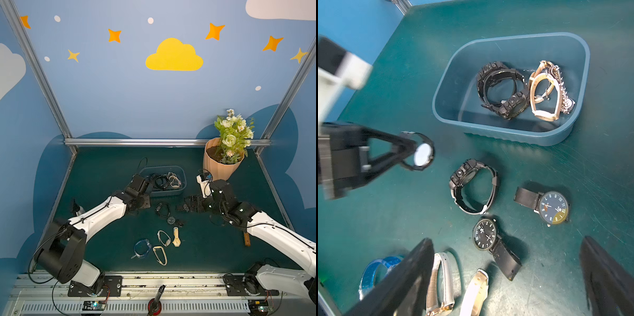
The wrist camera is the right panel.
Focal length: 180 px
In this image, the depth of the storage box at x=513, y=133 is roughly 24.4 cm.
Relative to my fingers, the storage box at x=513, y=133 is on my right.
